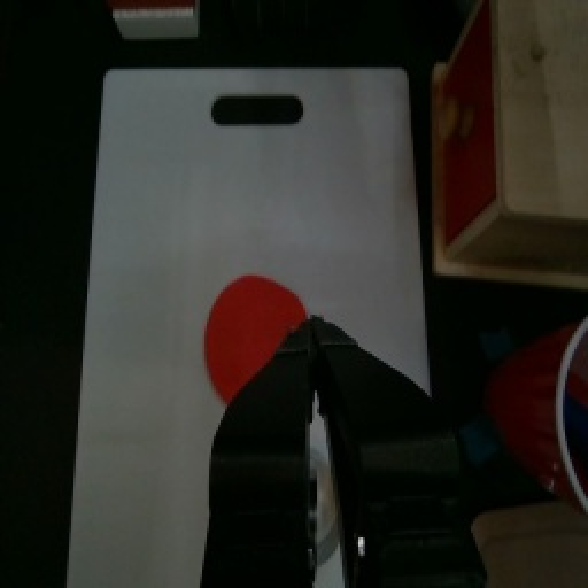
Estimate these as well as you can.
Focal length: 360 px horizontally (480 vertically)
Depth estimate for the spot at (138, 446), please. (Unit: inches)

10.8 inches.

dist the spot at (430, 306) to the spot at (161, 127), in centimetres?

25.8 centimetres.

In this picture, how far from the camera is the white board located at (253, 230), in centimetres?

30.2 centimetres.

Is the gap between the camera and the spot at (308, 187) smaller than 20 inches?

Yes.

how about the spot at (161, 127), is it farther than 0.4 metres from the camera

No.

